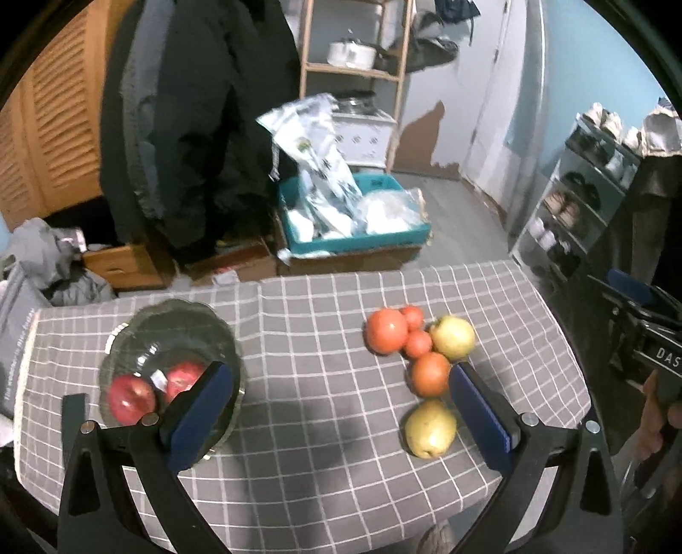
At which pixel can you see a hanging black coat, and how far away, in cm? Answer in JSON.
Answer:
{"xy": [192, 119], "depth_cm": 36.9}

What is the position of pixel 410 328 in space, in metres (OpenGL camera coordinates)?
(0.107, -0.061, -0.381)

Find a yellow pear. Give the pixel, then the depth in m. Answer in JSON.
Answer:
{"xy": [428, 428], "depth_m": 0.258}

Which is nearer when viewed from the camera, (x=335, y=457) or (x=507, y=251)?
(x=335, y=457)

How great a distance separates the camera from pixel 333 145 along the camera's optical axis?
61.4cm

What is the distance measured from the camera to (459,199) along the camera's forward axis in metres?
1.561

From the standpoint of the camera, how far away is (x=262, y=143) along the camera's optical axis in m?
0.508

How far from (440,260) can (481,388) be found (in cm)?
113.4

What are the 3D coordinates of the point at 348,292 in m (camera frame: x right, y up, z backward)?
(0.014, -0.007, -0.430)

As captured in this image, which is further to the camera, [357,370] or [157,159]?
[157,159]

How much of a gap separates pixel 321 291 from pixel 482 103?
1.856 m

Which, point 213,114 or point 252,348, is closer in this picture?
point 252,348

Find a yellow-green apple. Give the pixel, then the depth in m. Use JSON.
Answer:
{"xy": [454, 336], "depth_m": 0.354}

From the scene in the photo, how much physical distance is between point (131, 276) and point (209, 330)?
2.256 ft

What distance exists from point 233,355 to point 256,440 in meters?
0.112

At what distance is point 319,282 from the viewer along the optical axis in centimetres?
42.6

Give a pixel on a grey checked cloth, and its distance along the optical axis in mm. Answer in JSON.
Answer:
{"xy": [307, 307], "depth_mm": 407}

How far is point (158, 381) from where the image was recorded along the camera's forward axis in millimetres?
300

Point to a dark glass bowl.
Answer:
(179, 328)

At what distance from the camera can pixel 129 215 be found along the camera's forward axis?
477mm

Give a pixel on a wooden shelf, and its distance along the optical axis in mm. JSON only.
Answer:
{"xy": [341, 69], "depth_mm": 546}

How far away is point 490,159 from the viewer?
1.458 metres

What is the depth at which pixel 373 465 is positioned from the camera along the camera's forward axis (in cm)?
26.8
